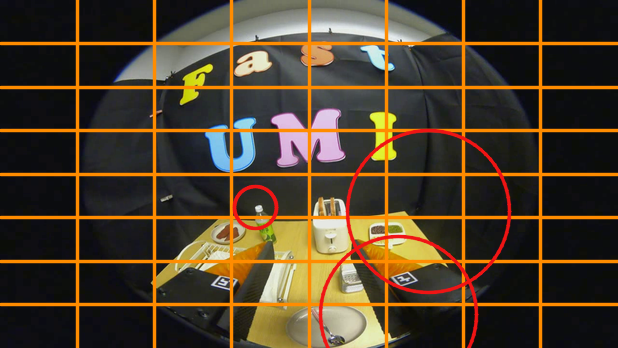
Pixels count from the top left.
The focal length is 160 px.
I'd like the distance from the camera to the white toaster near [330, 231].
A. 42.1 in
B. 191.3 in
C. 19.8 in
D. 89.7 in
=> C
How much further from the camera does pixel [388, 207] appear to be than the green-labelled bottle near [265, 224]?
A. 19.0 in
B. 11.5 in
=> B
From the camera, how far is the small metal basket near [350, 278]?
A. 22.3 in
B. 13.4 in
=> B
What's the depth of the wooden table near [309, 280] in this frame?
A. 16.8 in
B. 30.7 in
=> A
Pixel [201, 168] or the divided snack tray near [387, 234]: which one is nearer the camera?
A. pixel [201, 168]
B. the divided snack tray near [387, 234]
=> B
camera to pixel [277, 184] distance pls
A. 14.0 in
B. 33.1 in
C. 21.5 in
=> B
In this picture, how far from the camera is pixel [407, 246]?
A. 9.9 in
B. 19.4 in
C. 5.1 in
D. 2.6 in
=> B
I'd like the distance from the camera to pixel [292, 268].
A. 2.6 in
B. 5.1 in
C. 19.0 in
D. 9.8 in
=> C
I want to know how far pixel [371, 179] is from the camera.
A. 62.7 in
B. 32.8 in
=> B
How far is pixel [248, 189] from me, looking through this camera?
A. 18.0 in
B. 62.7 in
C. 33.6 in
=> C
